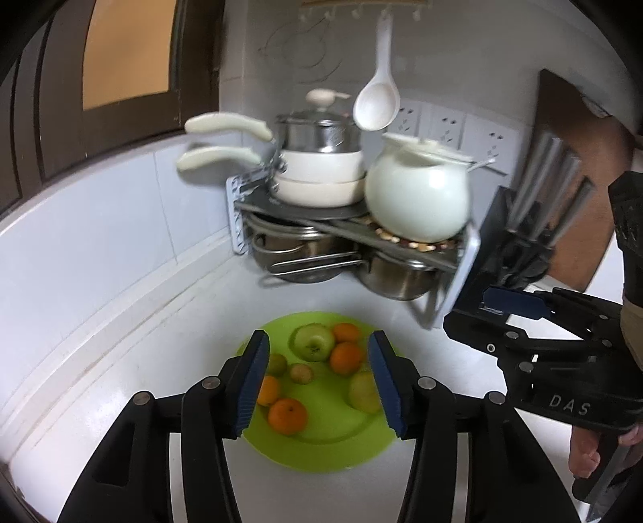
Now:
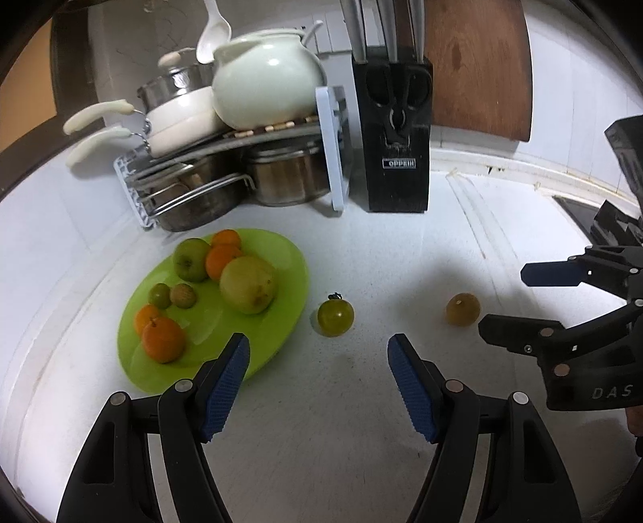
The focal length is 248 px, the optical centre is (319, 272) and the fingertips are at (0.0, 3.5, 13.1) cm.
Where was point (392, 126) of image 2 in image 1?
[503, 282]
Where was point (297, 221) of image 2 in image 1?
[395, 320]
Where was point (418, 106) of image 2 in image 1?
[529, 279]
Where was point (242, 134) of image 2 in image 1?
[386, 237]
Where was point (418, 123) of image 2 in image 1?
[520, 284]
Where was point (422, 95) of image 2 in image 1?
[537, 272]
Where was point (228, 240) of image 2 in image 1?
[350, 337]
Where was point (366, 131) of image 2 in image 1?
[481, 276]
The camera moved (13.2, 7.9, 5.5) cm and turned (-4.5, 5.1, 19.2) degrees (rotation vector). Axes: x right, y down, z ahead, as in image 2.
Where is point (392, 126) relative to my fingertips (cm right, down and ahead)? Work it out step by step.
In image 1: (503, 282)
Lens distortion: too large to triangulate
Depth by eye ≈ 24.1 cm
Right of the camera ≈ 8.5 cm
Down from the camera ≈ -16.9 cm
Offset = (right, down, depth) − fingertips = (8.5, -16.9, 24.1) − (0.0, 3.5, 13.1) = (8.5, -20.4, 11.0) cm
Between the fingers? no
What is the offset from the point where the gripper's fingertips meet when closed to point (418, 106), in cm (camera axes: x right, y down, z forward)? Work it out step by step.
In image 1: (529, 279)
Lens distortion: too large to triangulate
Depth by eye ≈ 20.4 cm
Right of the camera ≈ 10.6 cm
Down from the camera ≈ -17.6 cm
Offset = (right, down, depth) − fingertips = (10.6, -17.6, 20.4) − (0.0, 3.5, 13.1) = (10.6, -21.1, 7.3) cm
Between the fingers? no
